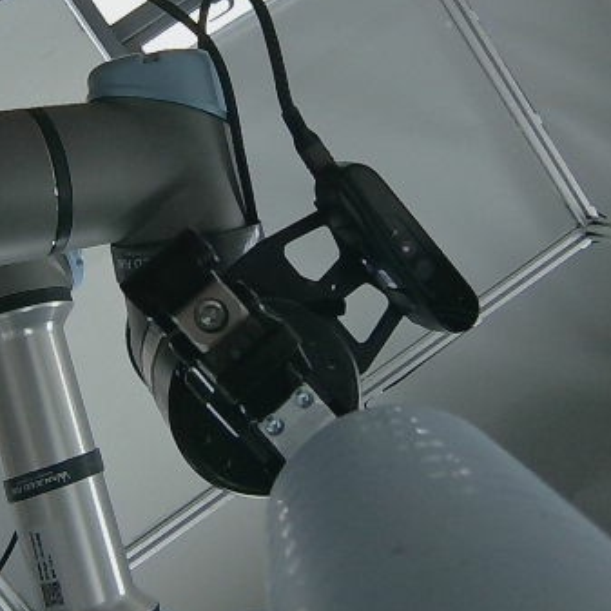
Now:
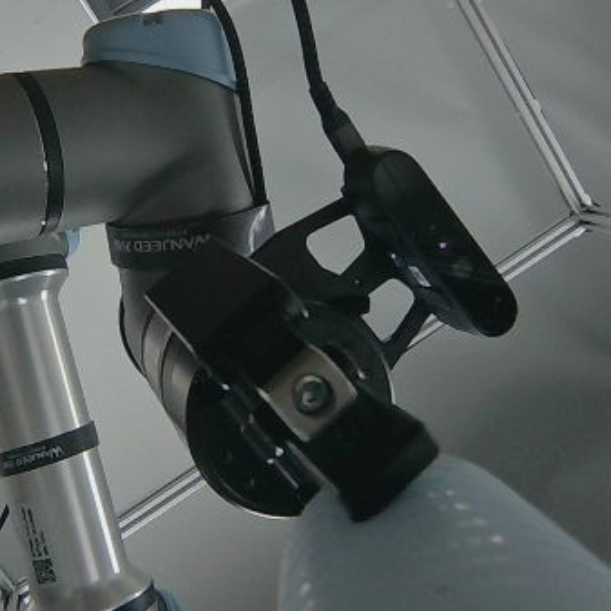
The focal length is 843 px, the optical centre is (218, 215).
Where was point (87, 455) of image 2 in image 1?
[93, 480]
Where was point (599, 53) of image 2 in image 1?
[606, 65]
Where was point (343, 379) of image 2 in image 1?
moved
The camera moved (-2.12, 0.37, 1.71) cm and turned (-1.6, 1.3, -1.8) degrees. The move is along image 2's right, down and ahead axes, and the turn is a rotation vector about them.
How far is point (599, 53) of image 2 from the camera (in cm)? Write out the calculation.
Same point in image 1: (606, 65)
Lens distortion: small
Corrected for the turn = (606, 65) rotated by (1.6, -1.3, 1.8) degrees = (590, 54)
Shift in x = 590 − 599 = -9 px, too small to triangulate
Estimated depth ≈ 293.1 cm
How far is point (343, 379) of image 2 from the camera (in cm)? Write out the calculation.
Same point in image 1: it moved, so can't triangulate
Estimated depth ≈ 17.9 cm
